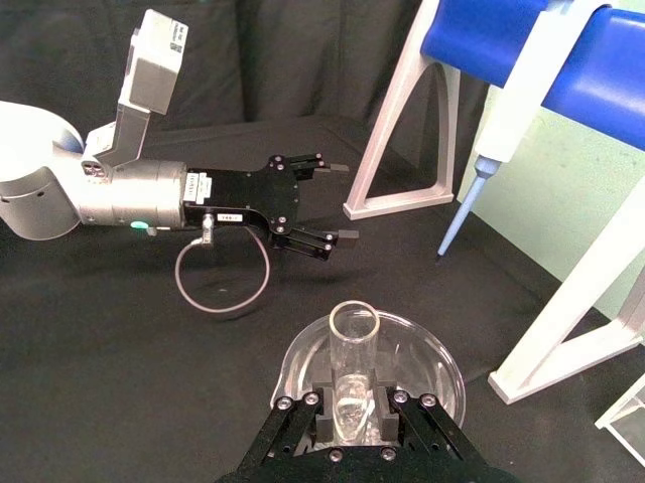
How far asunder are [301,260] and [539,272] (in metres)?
0.288

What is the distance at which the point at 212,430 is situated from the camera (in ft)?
0.981

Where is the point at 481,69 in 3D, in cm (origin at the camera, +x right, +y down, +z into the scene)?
(14.3, -15.5, 35.3)

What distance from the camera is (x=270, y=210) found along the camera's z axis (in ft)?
1.114

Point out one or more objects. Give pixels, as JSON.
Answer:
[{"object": "upright test tube", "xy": [353, 346]}]

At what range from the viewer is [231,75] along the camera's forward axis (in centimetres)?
69.7

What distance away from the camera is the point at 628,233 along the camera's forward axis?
0.244 m

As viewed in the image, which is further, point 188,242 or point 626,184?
point 626,184

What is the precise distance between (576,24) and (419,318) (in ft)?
0.903

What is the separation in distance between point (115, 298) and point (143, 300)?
28 mm

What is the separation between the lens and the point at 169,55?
218mm

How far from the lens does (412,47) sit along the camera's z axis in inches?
16.54

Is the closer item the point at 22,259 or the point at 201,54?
the point at 22,259

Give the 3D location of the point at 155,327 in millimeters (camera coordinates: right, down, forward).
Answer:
(-155, 80, 369)

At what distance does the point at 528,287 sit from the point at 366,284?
190 millimetres

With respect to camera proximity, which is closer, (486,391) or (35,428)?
(35,428)

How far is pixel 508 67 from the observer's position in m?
0.329

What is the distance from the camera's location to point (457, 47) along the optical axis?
377mm
